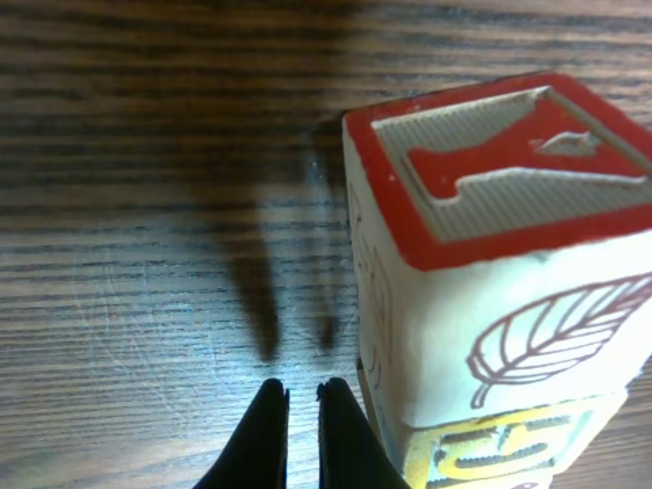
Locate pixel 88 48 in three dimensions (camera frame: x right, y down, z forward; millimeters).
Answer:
(-27, -22, 48)

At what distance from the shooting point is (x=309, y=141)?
6.1 cm

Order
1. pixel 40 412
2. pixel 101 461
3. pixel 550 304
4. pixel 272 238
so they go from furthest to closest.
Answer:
pixel 101 461 > pixel 40 412 > pixel 272 238 > pixel 550 304

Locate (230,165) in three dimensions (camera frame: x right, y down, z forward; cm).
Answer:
(-1.3, -1.1, 6.1)

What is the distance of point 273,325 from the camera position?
87mm

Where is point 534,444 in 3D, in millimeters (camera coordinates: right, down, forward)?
(31, 30, 67)

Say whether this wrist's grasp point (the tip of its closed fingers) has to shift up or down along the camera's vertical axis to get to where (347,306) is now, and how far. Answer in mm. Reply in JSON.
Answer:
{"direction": "up", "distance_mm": 22}

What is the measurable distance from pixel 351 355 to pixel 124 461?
0.241 ft

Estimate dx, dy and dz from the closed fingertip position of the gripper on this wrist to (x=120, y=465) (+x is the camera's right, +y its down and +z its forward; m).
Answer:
(-0.051, 0.028, 0.025)

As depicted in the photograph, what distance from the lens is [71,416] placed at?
99 mm

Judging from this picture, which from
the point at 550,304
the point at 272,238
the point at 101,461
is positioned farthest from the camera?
the point at 101,461

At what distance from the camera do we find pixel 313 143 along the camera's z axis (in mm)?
61

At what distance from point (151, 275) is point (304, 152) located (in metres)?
0.034

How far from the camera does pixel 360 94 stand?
0.057 meters

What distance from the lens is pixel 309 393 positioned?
0.353 ft

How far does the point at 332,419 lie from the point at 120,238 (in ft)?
0.150

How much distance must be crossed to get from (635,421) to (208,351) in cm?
15.1

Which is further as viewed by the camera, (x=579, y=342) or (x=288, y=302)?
(x=288, y=302)

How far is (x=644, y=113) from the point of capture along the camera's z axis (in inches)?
2.65

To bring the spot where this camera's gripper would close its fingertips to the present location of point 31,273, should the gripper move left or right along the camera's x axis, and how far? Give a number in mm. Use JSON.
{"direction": "left", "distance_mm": 40}

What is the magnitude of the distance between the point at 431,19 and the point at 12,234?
0.065 m

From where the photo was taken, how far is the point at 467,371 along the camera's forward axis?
4.8 cm

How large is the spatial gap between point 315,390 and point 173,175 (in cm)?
6.8

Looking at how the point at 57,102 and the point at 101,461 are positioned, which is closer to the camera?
the point at 57,102

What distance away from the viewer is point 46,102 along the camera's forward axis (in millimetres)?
51

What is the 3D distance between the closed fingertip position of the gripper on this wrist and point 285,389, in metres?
0.010

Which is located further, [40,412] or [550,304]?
[40,412]
